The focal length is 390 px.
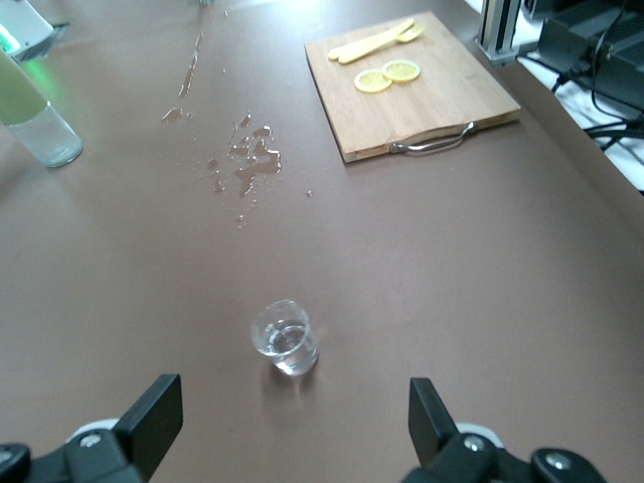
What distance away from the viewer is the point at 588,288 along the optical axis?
360 mm

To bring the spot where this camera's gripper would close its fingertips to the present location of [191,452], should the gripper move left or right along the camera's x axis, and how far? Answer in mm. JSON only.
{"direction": "left", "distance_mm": 103}

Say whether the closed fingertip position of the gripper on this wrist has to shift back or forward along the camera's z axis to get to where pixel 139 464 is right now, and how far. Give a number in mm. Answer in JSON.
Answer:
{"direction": "back", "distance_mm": 49}

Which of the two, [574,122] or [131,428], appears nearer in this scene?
[131,428]

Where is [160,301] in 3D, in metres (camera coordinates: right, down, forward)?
(-0.184, 0.065, 0.434)

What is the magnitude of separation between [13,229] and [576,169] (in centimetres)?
74.8

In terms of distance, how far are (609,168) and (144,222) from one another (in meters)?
0.573

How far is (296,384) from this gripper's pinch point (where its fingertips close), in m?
0.200

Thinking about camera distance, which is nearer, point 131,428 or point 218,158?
point 131,428

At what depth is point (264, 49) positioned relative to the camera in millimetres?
760

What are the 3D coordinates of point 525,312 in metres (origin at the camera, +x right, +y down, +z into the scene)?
(0.185, 0.064, 0.356)

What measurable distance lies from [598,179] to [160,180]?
56.3cm

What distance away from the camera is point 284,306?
401 millimetres

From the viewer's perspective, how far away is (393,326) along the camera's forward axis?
369mm

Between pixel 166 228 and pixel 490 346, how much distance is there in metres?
0.401

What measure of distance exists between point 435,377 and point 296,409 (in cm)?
12.4

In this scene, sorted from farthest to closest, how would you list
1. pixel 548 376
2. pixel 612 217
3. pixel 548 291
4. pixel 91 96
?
pixel 91 96
pixel 612 217
pixel 548 291
pixel 548 376

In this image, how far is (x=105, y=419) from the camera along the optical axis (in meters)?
0.361

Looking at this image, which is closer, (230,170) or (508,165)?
(508,165)

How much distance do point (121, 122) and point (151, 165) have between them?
0.166 metres

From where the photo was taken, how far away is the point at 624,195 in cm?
41.6

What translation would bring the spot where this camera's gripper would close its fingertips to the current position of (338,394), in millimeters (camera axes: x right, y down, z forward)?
(23, 73, 176)

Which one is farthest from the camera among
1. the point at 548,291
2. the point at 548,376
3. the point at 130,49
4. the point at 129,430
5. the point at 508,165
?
the point at 130,49

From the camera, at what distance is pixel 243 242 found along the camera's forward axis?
0.467 meters

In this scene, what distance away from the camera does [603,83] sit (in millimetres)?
503

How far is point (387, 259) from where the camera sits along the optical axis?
417mm

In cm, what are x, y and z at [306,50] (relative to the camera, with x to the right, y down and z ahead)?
(-3.3, -34.3, 69.1)
